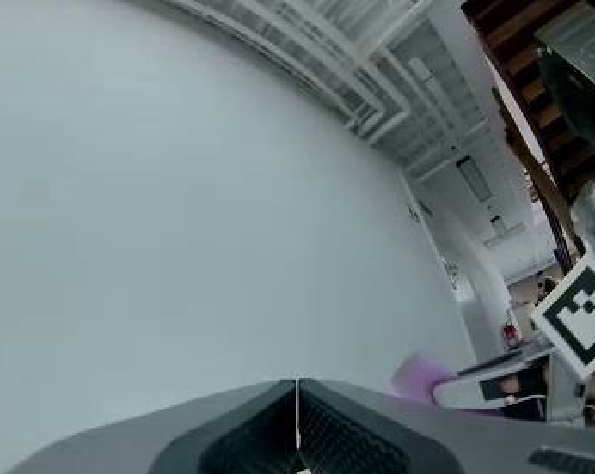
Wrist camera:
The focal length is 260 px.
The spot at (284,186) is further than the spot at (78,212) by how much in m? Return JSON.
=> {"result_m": 0.631}
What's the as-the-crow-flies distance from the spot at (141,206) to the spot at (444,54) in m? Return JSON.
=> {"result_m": 2.674}
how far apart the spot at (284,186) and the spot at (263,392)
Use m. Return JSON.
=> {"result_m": 1.086}
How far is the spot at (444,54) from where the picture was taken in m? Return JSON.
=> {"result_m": 1.920}
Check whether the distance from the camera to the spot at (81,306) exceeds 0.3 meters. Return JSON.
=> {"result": true}
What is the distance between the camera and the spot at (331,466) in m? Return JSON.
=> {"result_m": 0.075}
